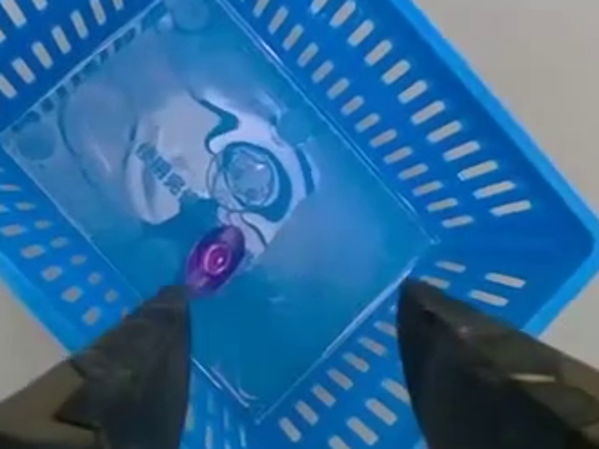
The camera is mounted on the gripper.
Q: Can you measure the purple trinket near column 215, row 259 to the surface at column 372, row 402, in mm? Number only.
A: 64
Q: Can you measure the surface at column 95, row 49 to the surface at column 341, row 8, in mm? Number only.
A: 80
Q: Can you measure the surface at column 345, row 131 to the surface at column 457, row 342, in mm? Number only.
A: 126
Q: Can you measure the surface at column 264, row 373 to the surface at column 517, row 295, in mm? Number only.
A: 81
